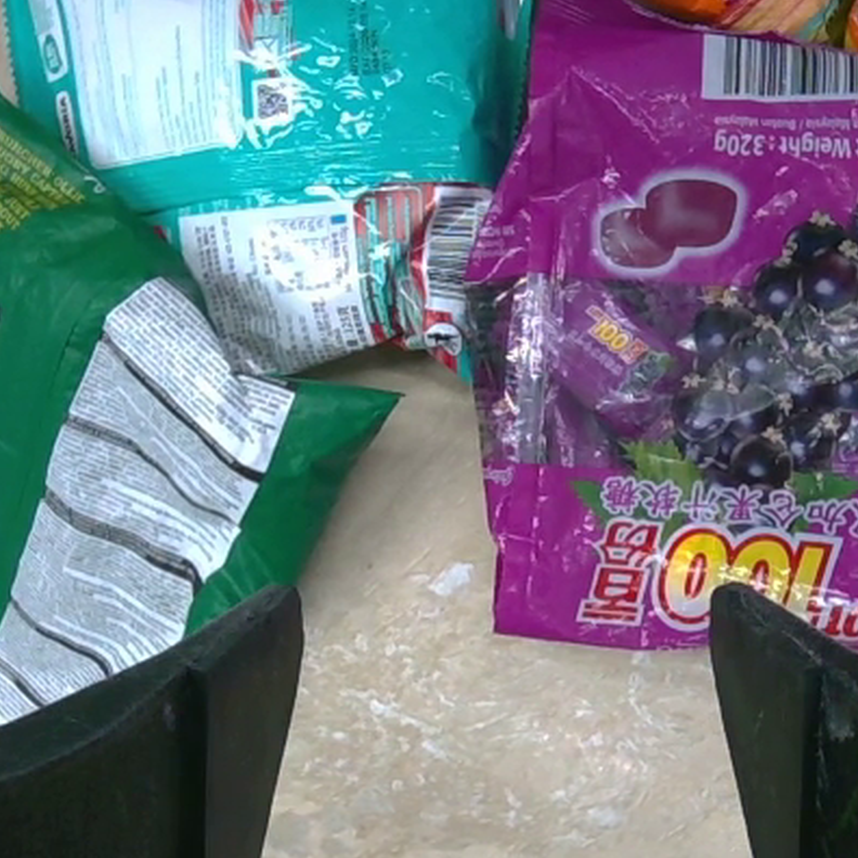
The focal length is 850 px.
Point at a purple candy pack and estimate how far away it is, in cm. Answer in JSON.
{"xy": [752, 276], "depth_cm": 21.6}
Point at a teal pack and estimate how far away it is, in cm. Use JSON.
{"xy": [310, 131], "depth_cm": 23.8}
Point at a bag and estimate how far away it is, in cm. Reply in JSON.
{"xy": [50, 482], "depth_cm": 25.7}
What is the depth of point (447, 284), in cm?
24.4
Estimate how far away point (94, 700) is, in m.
0.093
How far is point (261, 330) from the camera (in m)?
0.257
